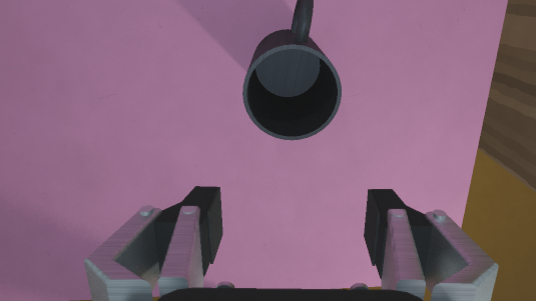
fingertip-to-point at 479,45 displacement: Right 18.8 centimetres, up 4.8 centimetres, forward 23.1 centimetres.
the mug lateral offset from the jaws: Left 0.4 centimetres.
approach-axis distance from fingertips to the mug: 21.7 centimetres.
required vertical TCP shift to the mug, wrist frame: Up 1.5 centimetres.
